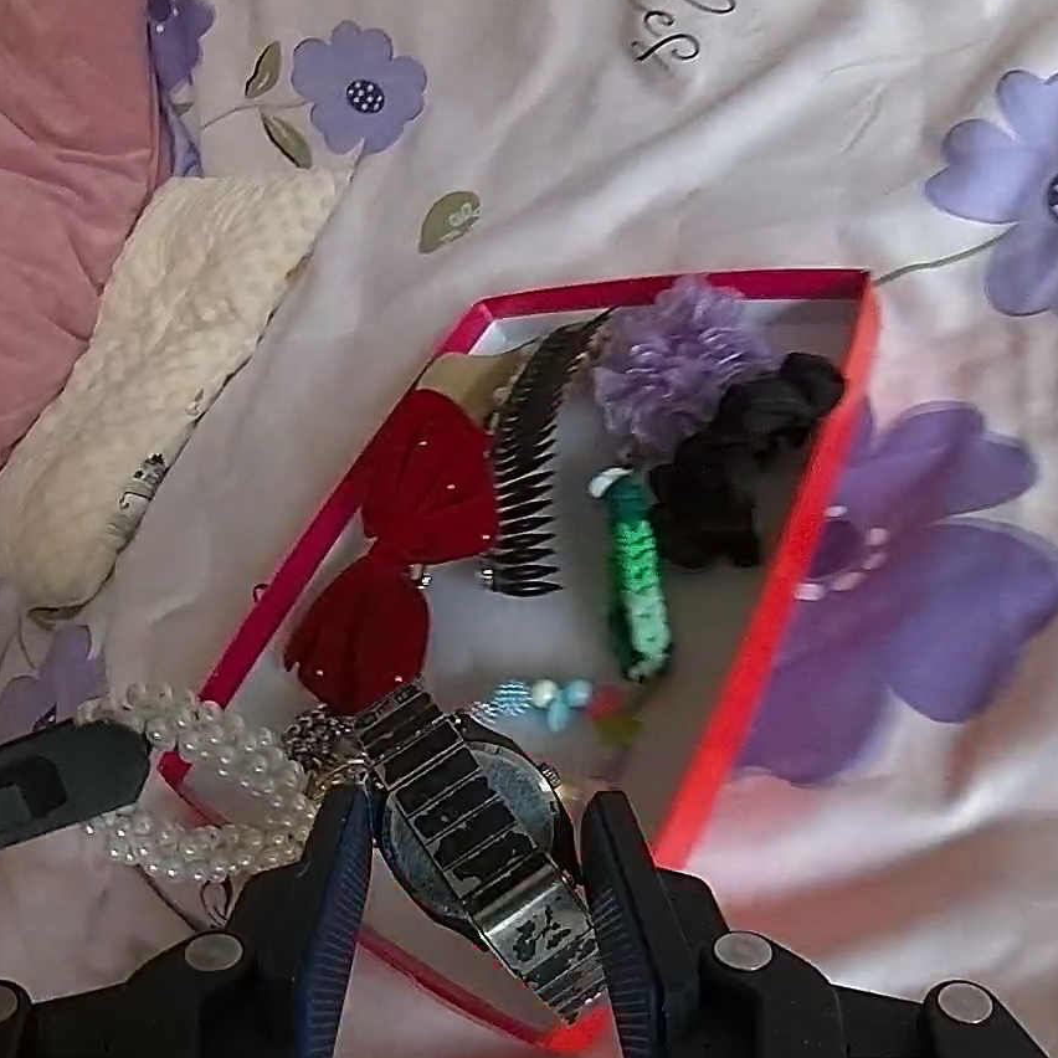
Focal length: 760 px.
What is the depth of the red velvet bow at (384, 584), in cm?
29.0
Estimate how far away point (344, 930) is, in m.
0.092
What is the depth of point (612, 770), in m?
0.220
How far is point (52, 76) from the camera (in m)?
0.520
